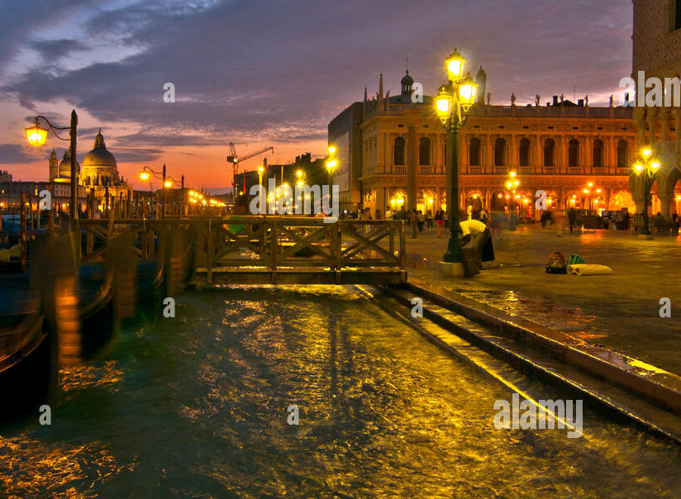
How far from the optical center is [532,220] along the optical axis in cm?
5846

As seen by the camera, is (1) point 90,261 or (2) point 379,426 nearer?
(2) point 379,426

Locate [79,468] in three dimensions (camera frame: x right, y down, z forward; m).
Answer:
(-1.50, 1.26, 3.75)

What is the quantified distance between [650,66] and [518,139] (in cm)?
2106

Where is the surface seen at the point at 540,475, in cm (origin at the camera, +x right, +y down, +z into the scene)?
(107, 122, 369)

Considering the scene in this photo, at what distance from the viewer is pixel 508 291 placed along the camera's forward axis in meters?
10.6

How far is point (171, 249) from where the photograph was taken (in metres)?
11.8

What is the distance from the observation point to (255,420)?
4.60 meters

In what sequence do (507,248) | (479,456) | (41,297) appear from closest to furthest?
(479,456) → (41,297) → (507,248)

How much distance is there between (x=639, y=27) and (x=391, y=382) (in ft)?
134

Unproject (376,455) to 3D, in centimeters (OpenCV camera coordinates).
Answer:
(21, 121, 395)

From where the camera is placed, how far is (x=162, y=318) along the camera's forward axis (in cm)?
964

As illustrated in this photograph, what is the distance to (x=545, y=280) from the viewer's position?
482 inches

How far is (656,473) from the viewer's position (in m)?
3.65

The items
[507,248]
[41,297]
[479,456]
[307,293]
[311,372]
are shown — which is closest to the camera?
[479,456]

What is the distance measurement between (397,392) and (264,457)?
176 cm

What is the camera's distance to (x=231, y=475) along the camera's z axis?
3618mm

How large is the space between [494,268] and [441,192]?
1796 inches

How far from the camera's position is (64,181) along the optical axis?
33.0 m

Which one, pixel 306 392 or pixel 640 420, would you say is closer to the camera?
pixel 640 420

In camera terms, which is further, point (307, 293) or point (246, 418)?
point (307, 293)

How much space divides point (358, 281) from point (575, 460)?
897 centimetres

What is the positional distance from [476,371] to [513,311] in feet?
7.95
